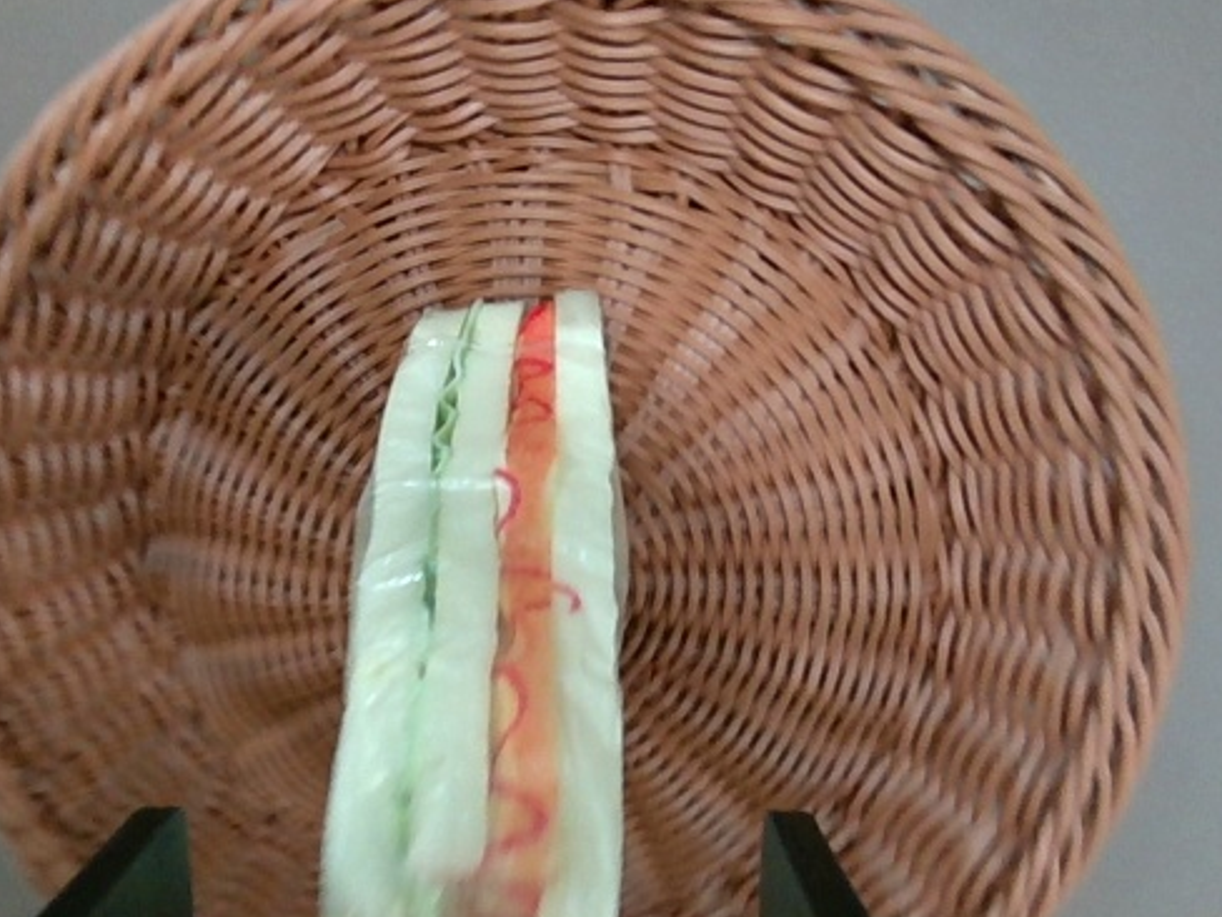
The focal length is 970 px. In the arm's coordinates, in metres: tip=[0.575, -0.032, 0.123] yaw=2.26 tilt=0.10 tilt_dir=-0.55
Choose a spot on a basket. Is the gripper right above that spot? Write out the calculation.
Basket: at (950, 402)
Where the gripper would land: (483, 825)
Offset right in the picture ≈ 0.102 m
Offset up in the picture ≈ 0.062 m
Picture right, in the arm's axes = (cos(yaw), sin(yaw)) = (cos(2.26), sin(2.26)) = (-0.636, 0.772)
Picture up, in the arm's axes = (-sin(yaw), cos(yaw)) = (-0.772, -0.636)
Move = offset right × picture right + offset up × picture up = 0.102 × (-0.636, 0.772) + 0.062 × (-0.772, -0.636) = (-0.113, 0.039) m
New position = tip + move = (0.575, -0.032) + (-0.113, 0.039) = (0.462, 0.007) m
Length of the move = √((-0.113)² + 0.039²) = 0.120 m
Lined up (within 0.02 m)? 0.120 ≥ 0.02, so no
